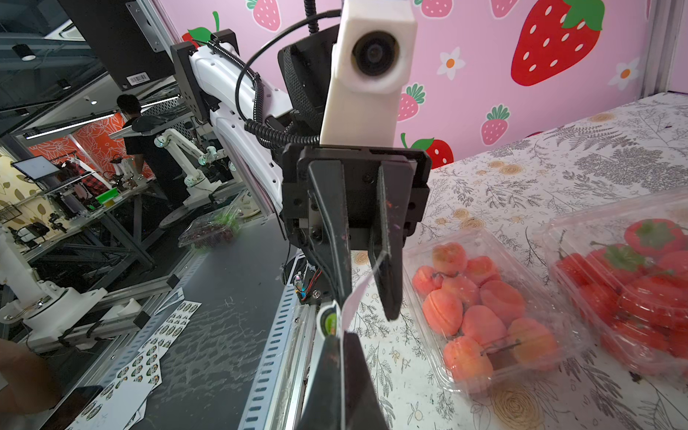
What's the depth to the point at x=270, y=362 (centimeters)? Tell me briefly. Estimated at 38.1 cm.
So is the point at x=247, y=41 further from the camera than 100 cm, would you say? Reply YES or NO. NO.
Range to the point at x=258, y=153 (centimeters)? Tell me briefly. About 39.9 cm from the camera.
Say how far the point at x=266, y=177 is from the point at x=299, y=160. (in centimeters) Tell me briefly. About 27.8 cm, straight-line.
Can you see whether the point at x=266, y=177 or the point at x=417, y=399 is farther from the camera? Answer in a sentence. The point at x=266, y=177 lies farther out.
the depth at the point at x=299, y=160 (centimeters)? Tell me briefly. Estimated at 15.3 cm.
